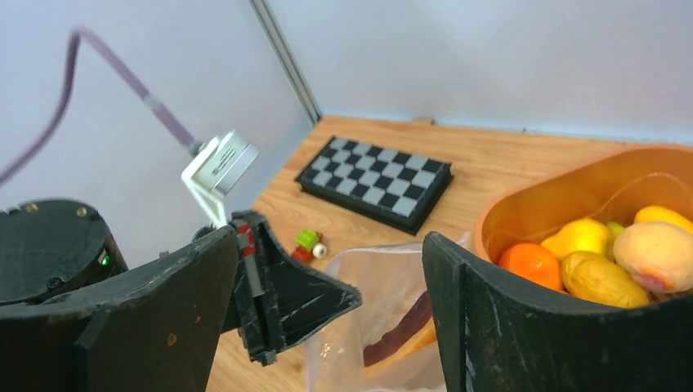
what is distance of the spot at pixel 542,291 to the camera
Measure in mm. Leave out the unit.
=> 81
Depth to the spot at pixel 395,52, please. Measure in mm. Leave out the unit.
=> 753
How far would I have to move to get from the spot at pixel 542,291 to the spot at pixel 395,52 in a straight line (mm)? Leave out the unit.
=> 750
